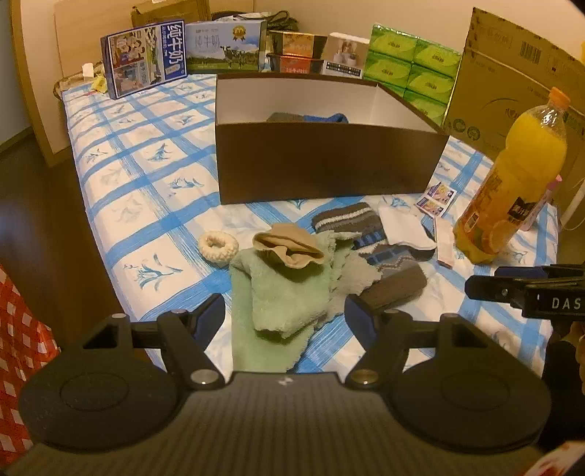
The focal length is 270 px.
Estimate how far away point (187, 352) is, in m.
0.068
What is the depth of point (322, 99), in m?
0.514
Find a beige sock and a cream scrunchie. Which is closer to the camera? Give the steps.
Beige sock: pixel (289, 248), depth ≈ 25.7 cm
Cream scrunchie: pixel (218, 246), depth ≈ 31.0 cm
Compare the depths: 25.7 < 31.0
Answer: beige sock
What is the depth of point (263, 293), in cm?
22.9
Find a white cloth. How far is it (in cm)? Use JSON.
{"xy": [402, 227], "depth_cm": 32.4}
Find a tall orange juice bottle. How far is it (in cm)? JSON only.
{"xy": [512, 183], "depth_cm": 24.3}
